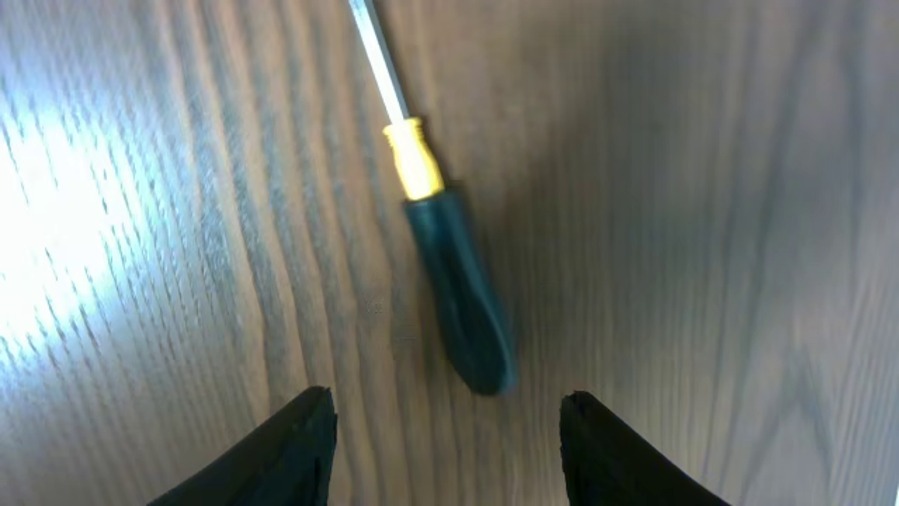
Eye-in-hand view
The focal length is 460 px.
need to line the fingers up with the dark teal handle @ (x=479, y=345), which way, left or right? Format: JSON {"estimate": "right"}
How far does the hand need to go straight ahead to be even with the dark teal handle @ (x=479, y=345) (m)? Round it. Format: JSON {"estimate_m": 0.07}
